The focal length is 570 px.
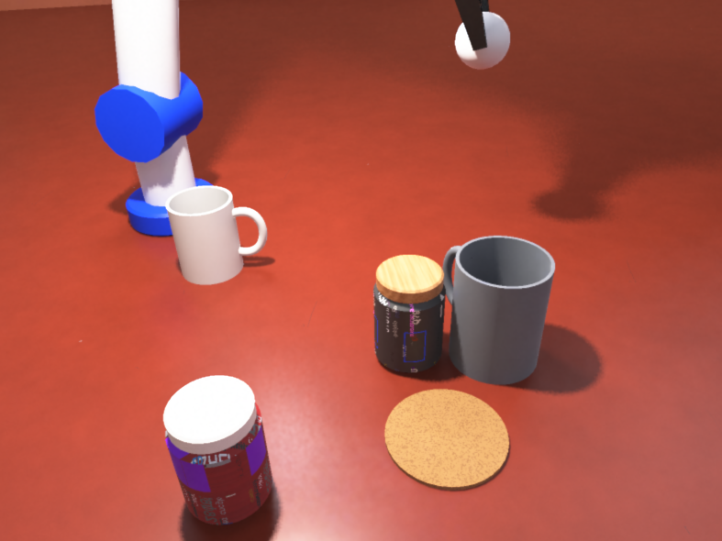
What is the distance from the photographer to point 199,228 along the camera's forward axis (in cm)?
65.0

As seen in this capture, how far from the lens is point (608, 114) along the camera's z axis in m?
1.150

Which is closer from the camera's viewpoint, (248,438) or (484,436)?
(248,438)

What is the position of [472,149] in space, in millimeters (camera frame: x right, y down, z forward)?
(199, -216, 1021)

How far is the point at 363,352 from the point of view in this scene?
0.585 m

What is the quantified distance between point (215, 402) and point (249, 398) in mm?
24

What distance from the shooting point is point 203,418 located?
1.288 ft

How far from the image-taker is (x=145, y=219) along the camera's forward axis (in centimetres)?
77.9

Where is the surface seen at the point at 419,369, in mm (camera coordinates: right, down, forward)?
(56, 94, 550)

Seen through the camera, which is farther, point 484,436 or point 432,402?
point 432,402

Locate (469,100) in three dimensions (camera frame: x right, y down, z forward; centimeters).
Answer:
(23.5, -37.0, 124.8)

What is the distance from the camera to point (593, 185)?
886mm

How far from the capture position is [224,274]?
69.4 centimetres

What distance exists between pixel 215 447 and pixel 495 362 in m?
0.266

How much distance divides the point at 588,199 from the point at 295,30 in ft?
4.530

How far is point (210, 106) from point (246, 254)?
26.73 inches

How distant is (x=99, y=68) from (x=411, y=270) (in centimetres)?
140.5

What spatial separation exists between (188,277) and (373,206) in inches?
11.54

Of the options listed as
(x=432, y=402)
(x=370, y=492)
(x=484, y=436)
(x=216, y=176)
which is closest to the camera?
(x=370, y=492)

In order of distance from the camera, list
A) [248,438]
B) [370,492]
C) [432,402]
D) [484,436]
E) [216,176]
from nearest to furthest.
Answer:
[248,438]
[370,492]
[484,436]
[432,402]
[216,176]

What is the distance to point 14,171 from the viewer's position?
0.999 metres

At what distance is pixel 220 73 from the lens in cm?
148.8

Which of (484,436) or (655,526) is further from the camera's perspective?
(484,436)
